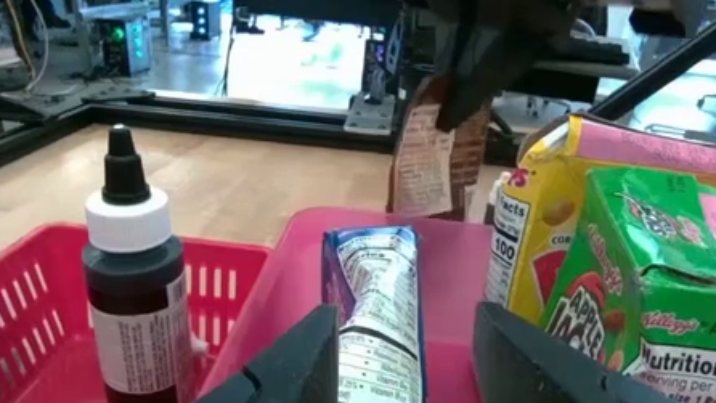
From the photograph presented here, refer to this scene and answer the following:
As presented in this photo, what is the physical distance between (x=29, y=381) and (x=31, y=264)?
0.05 m

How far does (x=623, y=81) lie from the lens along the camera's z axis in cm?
80.6

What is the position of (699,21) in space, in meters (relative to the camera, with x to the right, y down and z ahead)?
(0.145, -0.076, 0.223)

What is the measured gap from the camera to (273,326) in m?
0.21

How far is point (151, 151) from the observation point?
50.8 cm

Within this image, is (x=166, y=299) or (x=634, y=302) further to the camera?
(x=166, y=299)

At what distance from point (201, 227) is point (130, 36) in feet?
14.26

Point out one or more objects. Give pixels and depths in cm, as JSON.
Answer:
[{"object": "blue-white box", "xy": [371, 357], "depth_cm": 13.9}]

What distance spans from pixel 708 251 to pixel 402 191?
6.90 inches

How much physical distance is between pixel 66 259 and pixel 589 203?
0.737 ft

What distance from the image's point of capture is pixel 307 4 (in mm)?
993

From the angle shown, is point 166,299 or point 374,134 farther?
point 374,134

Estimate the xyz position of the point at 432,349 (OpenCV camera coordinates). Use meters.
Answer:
(0.039, 0.077, 0.267)

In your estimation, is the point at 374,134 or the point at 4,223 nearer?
the point at 4,223

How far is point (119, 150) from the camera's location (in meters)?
0.17

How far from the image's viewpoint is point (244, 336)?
6.95 inches

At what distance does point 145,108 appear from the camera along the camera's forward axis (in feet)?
1.92

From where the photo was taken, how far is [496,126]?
23.15 inches
